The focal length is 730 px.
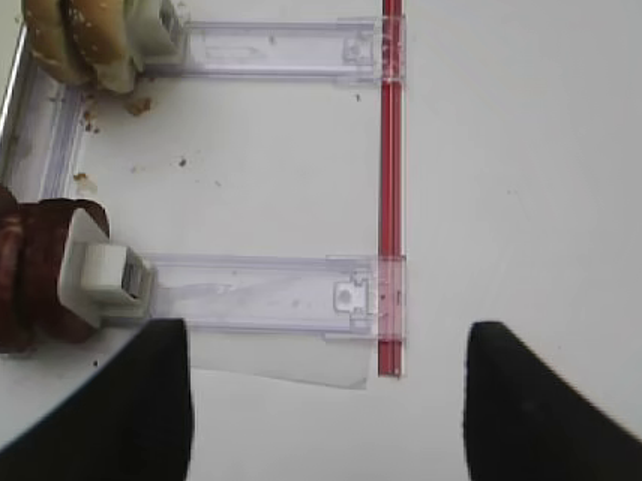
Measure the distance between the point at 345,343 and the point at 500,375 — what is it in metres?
0.232

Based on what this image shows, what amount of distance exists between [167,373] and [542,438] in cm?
5.1

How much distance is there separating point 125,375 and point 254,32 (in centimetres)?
31.3

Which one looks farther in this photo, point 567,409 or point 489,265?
point 489,265

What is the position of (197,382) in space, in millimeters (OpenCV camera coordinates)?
(-54, 62, 327)

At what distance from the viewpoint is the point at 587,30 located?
0.376 metres

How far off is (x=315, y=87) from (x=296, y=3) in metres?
0.054

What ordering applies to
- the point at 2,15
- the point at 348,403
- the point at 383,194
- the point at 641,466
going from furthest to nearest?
the point at 2,15 → the point at 383,194 → the point at 348,403 → the point at 641,466

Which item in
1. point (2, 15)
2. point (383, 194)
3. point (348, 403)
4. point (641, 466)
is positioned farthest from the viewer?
point (2, 15)

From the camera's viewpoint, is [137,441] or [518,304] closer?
[137,441]

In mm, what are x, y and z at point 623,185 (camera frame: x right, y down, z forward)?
(144, -27, 347)

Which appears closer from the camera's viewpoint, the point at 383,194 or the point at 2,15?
the point at 383,194

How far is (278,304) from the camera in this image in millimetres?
336

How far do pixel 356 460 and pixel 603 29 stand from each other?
0.817 ft

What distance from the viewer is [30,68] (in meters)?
0.374

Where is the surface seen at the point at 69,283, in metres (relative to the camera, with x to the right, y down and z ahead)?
(-0.097, 0.016, 0.287)

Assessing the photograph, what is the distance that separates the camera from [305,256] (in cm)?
34.2

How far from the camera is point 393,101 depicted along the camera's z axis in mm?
367

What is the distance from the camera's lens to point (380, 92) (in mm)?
369

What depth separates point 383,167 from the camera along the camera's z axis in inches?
14.00

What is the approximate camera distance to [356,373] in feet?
1.066

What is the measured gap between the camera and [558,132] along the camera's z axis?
0.357 metres

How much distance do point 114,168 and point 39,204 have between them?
62 mm
